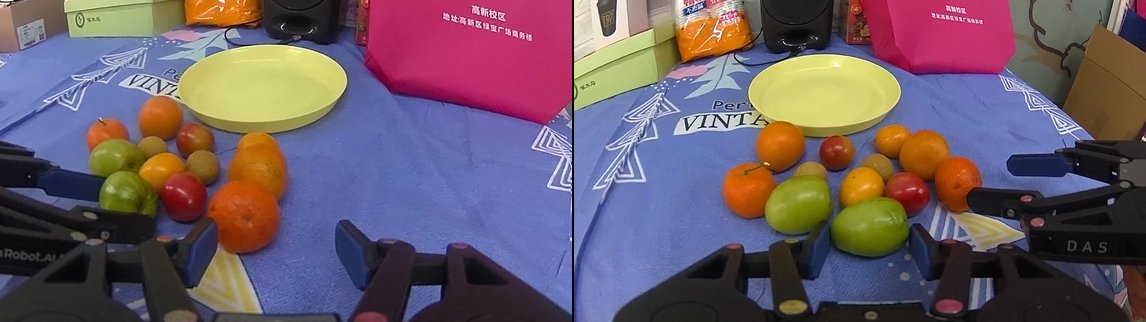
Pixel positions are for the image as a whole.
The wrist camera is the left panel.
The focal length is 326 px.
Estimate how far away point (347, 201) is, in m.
0.23
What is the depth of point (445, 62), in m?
0.32
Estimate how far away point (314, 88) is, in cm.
36.1
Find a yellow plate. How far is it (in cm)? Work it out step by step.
Pixel: (263, 84)
Edges: (178, 91), (347, 86)
Span in pixels = √((347 - 178)² + (91 - 86)²) = 169 px
Real span ≈ 18.0 cm
Distance = focal length × real span / span in pixels = 326 × 18.0 / 169 = 34.7 cm
